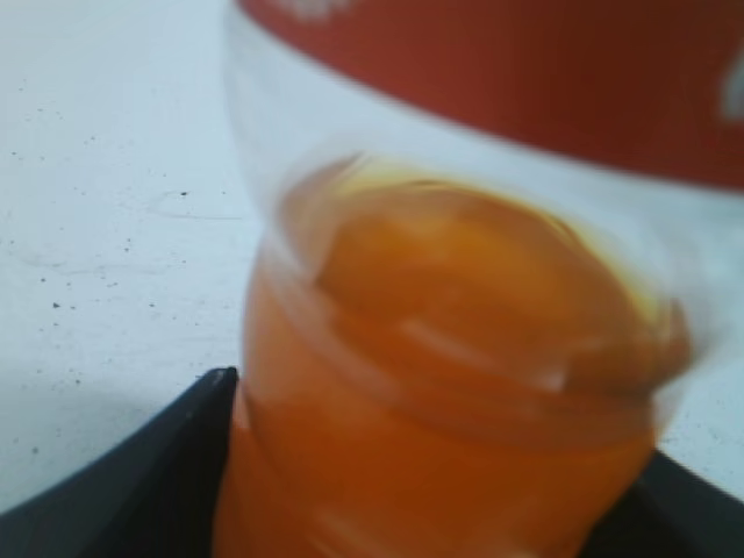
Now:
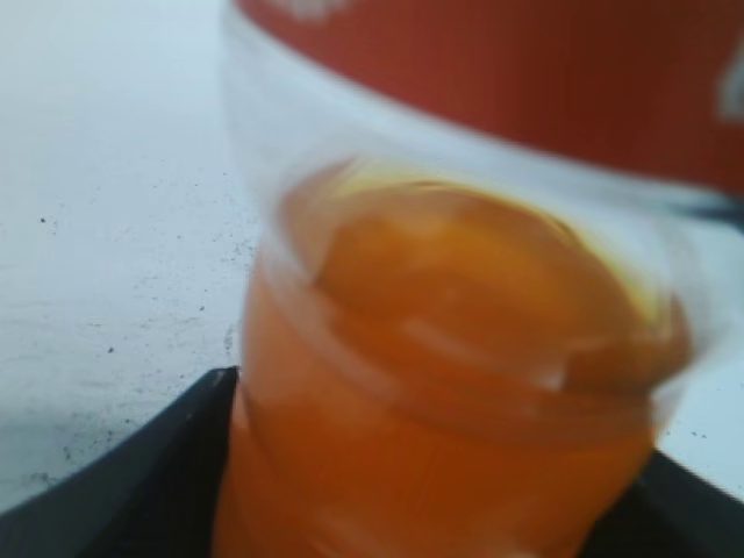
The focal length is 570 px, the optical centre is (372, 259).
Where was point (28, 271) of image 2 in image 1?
[249, 224]
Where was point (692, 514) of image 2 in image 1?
on the gripper
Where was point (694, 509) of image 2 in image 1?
on the gripper
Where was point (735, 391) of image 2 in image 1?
out of view
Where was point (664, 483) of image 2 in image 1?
on the gripper
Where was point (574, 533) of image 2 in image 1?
on the gripper
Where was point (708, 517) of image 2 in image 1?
on the gripper
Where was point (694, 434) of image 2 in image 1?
out of view
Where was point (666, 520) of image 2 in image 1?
on the gripper
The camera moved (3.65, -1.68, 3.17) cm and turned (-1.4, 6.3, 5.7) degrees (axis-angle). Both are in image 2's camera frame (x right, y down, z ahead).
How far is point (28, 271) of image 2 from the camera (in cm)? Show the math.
Same point in image 1: (249, 224)
Lens distortion: small
Corrected for the turn = (249, 224) rotated by (1.4, -6.3, -5.7) degrees = (178, 225)
Parallax in x = 178 − 28 = 150 px
Pixels from centre = 178 − 372 = -194 px
Depth = (focal length × move right − pixels from centre × move ahead) ÷ parallax = (570 × 3.65 − (-194) × 3.17) ÷ 150 = (2080.5 − (-614.98)) ÷ 150 = 2695.48 ÷ 150 = 18.0 cm
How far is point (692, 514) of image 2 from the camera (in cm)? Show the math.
Same point in image 1: it moves with the camera, so can't triangulate
Estimated depth ≈ 7.3 cm
